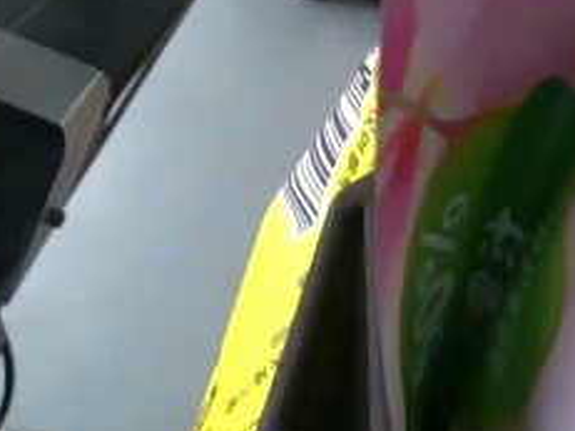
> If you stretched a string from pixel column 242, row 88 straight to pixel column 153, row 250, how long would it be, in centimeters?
52.8
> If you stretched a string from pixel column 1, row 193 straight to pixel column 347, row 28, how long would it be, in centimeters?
179.1
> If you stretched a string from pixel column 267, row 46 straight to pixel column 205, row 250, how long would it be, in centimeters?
68.9
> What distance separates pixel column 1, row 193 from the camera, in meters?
0.408
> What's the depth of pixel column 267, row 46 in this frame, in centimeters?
202.7
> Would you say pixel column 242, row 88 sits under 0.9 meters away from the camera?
No.
